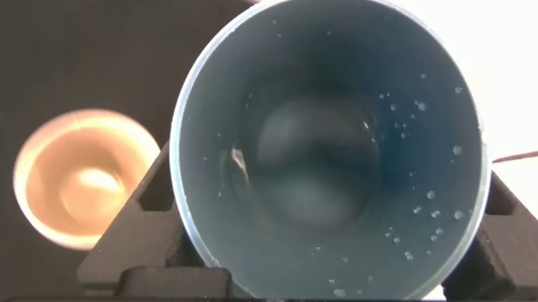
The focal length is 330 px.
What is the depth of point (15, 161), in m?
0.260
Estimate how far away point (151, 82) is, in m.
0.332
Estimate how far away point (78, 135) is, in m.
0.214
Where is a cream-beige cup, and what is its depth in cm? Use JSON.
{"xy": [83, 187], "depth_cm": 26.9}
